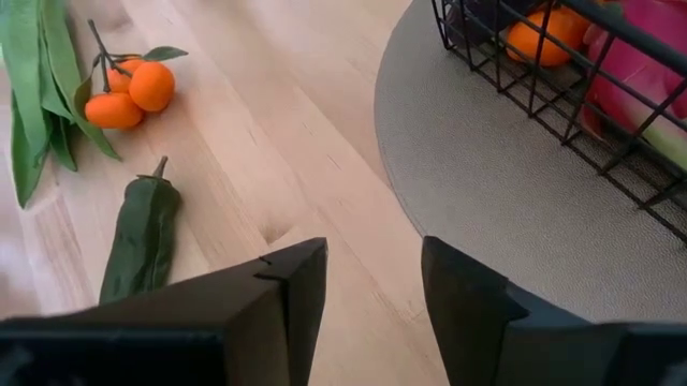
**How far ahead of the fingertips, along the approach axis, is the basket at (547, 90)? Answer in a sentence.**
Measured along the approach axis, the fingertips are short of the basket at (547, 90) by 168 millimetres.

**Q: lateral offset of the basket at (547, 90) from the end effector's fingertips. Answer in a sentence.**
The side-to-side move that centers the gripper on the basket at (547, 90) is 137 millimetres to the right.

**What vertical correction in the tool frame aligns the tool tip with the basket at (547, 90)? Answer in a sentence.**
Relative to where the jaws point in the wrist view, the basket at (547, 90) is 37 millimetres up.

